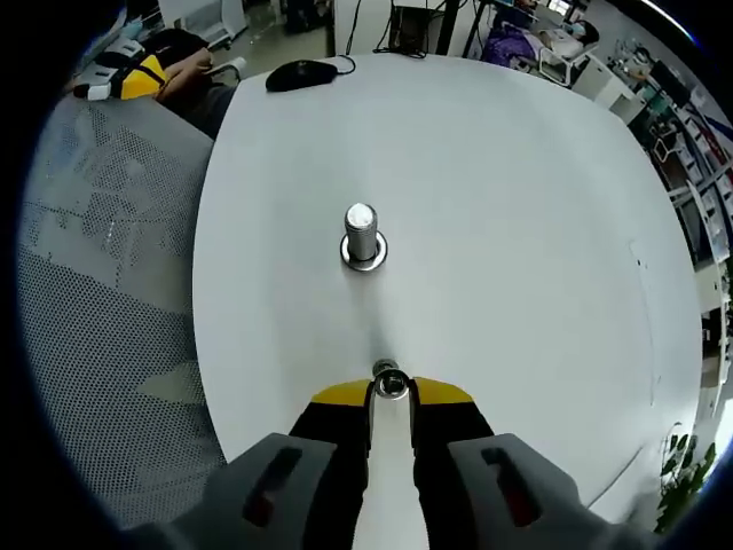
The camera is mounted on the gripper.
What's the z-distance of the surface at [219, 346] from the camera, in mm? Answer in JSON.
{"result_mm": 170}
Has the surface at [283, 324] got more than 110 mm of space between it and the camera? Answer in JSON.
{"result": true}
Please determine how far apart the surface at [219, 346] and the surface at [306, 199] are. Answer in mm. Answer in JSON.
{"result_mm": 156}
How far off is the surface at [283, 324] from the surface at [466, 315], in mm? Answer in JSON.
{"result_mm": 149}
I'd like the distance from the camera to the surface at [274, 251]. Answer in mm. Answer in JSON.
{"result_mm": 196}
